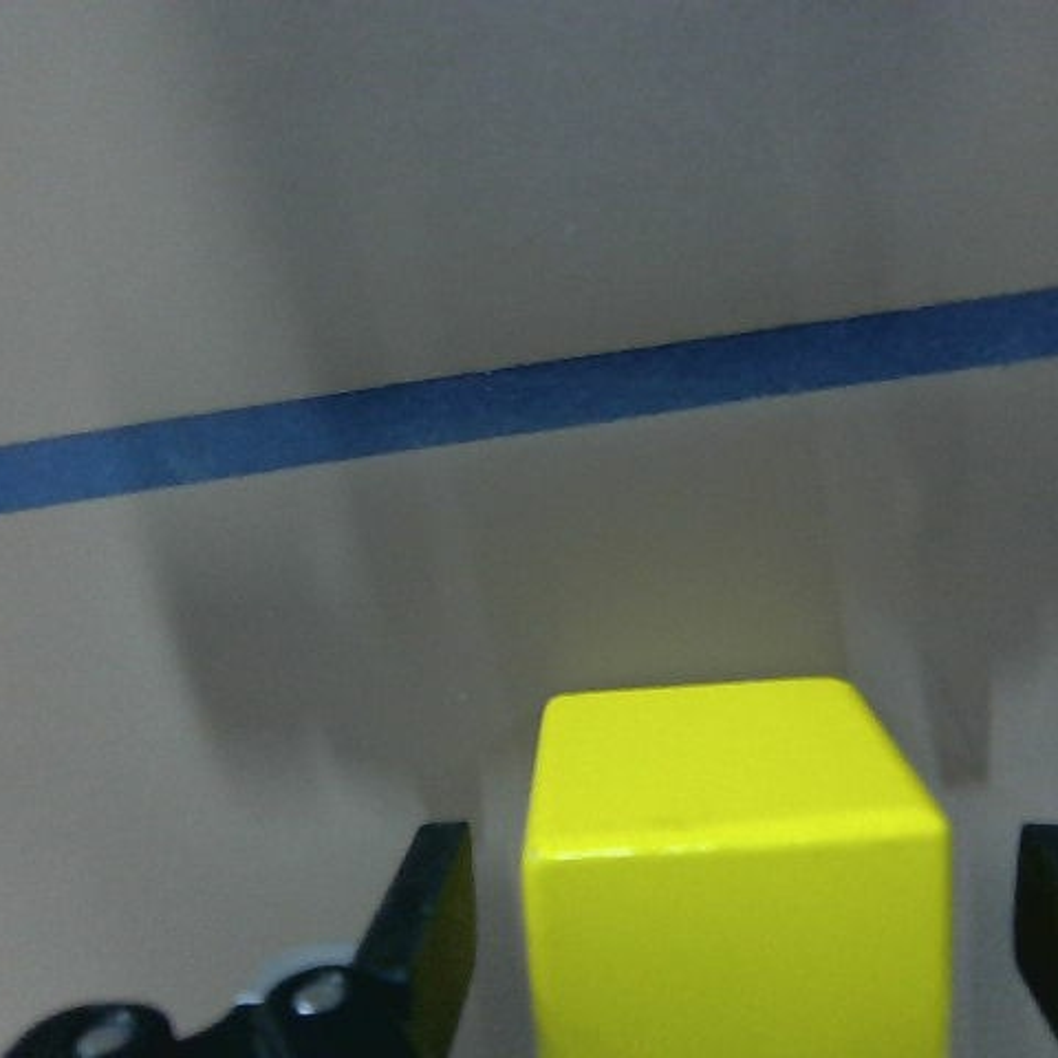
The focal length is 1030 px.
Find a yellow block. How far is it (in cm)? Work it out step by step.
Location: (737, 860)
Edge pixels: (523, 867), (951, 867)
Size in the image = 951 - 523 = 428 px
Actual size ≈ 5.0 cm
Distance from the camera = focal length · actual size / size in the image = 1030 · 5.0 / 428 = 12.0 cm
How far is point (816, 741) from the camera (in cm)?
14.4
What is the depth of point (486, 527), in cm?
16.7
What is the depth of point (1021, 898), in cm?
13.4
